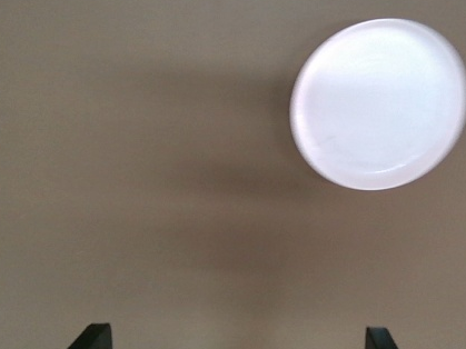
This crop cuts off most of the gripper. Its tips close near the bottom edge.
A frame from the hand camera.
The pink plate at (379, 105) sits 37 cm from the gripper's fingertips.
